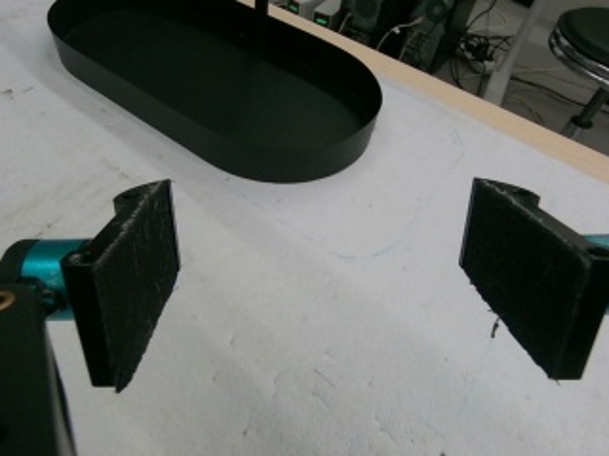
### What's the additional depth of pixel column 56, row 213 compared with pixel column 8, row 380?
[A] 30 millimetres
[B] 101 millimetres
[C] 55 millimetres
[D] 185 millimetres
D

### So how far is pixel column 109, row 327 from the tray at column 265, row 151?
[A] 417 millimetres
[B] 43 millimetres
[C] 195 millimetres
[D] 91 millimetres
C

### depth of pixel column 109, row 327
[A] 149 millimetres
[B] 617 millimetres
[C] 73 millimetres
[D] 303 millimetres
C

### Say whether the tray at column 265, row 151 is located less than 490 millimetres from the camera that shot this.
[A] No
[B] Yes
B

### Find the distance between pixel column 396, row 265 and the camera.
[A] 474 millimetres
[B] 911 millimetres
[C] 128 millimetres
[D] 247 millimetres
D

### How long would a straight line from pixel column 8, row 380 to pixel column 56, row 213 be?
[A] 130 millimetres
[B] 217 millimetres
B

